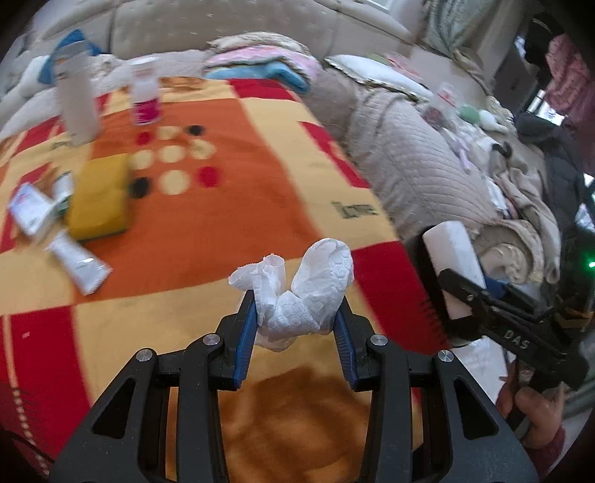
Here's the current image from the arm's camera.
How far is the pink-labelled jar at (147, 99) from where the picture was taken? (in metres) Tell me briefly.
Its depth is about 0.231 metres.
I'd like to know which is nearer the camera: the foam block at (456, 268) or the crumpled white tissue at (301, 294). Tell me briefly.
Closer: the crumpled white tissue
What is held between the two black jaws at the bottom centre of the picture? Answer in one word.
Tissue
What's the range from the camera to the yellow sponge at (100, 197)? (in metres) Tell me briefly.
0.152 metres, roughly.
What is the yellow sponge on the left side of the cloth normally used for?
It is normally used for wiping and cleaning things.
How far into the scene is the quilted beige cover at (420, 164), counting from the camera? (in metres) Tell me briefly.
0.750 metres.
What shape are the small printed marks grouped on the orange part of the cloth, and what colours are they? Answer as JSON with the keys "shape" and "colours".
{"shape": "round dots", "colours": ["cream", "red", "black"]}
